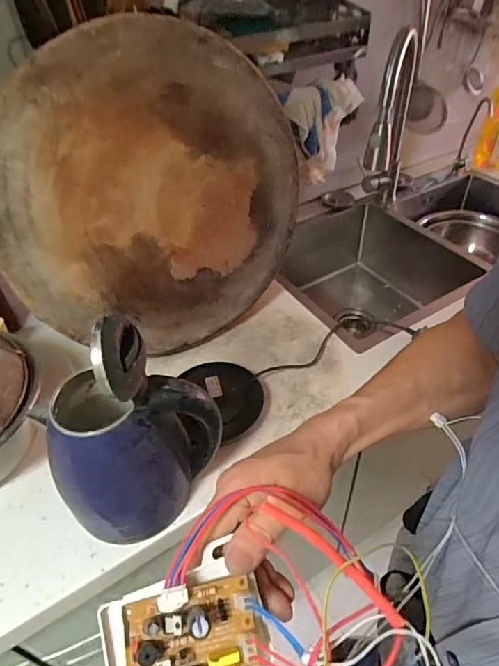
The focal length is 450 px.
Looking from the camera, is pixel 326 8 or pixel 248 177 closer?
pixel 248 177

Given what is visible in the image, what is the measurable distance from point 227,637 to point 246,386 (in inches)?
17.56

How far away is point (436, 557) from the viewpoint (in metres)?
0.365

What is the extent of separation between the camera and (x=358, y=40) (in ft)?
2.753

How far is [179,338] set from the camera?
78.8 centimetres

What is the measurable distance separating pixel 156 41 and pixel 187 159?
0.156m

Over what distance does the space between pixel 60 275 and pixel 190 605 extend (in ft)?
1.617

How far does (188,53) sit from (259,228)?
288mm

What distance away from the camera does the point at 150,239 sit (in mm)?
685

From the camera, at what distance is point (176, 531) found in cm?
59.9

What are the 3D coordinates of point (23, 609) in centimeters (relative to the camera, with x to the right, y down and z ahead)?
(-26.4, 32.4, 53.7)

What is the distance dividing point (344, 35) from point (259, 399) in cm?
67.5

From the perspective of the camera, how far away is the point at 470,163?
49.92 inches

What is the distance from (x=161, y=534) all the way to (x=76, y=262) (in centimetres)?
38.9

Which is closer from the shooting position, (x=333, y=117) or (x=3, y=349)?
(x=3, y=349)

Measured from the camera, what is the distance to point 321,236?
122.9 cm

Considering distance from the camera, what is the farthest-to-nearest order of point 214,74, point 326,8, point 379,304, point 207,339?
point 379,304, point 326,8, point 207,339, point 214,74

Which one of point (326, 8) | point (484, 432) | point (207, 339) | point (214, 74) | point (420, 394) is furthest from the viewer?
point (326, 8)

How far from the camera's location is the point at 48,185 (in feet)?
1.902

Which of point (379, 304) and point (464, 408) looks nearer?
point (464, 408)

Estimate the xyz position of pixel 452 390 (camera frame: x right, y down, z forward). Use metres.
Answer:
(0.184, 0.052, 0.408)

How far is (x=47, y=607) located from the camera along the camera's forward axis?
1.757 ft

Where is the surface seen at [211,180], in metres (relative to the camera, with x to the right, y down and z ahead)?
(-0.058, -0.236, 0.694)
